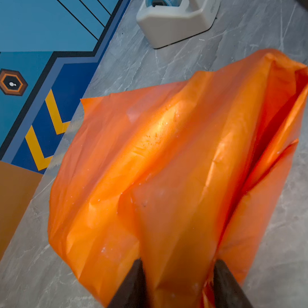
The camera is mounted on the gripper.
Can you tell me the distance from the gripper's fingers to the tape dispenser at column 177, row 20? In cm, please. 29.0
